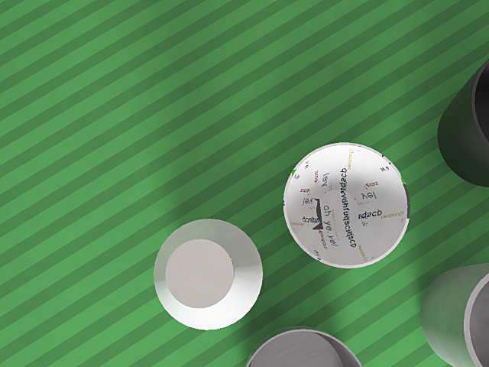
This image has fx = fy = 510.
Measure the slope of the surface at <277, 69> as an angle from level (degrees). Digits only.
0
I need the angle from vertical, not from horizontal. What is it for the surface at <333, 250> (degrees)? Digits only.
36
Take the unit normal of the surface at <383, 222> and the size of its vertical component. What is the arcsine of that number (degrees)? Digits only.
36
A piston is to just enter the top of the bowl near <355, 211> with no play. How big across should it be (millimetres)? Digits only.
81
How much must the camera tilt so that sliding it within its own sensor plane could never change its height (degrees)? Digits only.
10
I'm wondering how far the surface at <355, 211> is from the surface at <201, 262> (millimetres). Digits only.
182
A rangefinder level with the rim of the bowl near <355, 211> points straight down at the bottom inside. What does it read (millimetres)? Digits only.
36
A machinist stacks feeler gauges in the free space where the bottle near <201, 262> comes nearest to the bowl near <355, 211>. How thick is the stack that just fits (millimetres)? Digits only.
27
